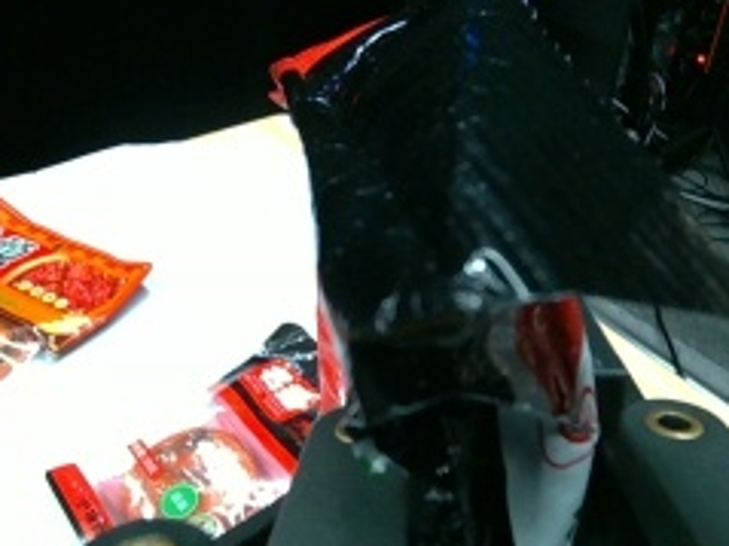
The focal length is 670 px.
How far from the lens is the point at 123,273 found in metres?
0.464

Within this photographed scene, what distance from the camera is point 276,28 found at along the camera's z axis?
4.577 feet

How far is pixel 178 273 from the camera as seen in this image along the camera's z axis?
480 mm

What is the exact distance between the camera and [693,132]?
73.30 inches

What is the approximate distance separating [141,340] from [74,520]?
13.2 cm

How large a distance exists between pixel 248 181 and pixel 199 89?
2.780ft

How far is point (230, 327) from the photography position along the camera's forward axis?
434 mm

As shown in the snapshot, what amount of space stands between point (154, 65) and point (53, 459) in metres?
1.051

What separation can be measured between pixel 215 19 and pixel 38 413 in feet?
3.557

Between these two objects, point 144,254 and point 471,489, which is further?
point 144,254

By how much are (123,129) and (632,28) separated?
3.722 feet

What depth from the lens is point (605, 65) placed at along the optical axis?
1479 millimetres

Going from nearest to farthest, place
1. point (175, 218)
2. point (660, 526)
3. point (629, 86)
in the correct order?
point (660, 526), point (175, 218), point (629, 86)

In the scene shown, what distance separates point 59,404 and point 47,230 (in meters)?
0.178

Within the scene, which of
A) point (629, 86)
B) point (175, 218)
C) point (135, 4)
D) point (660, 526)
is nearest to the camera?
point (660, 526)

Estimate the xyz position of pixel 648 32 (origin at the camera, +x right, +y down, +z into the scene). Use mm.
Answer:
(709, -602, 1596)

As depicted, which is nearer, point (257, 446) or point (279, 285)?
point (257, 446)

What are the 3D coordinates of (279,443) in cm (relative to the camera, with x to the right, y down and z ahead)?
(-4.3, 8.8, 34.5)

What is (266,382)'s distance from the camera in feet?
1.246

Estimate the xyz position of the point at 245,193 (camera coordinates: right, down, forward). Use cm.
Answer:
(-9.7, -6.6, 56.4)

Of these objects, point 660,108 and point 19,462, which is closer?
point 19,462

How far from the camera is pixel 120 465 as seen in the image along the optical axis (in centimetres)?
33.5

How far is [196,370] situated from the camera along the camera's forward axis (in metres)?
0.406
